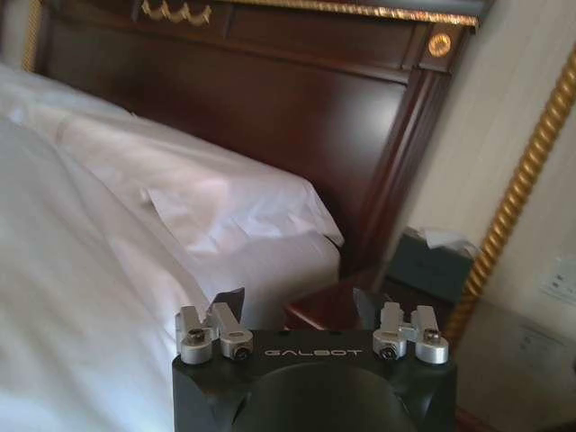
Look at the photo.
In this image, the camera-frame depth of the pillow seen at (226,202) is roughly 58.9 centimetres.
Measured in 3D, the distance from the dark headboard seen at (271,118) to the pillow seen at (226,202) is 51.4 centimetres.
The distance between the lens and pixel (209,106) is 114.7 centimetres.
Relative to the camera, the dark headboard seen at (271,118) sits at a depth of 102.6 centimetres.
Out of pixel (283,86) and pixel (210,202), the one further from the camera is pixel (283,86).
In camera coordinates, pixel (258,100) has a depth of 104.6 centimetres.
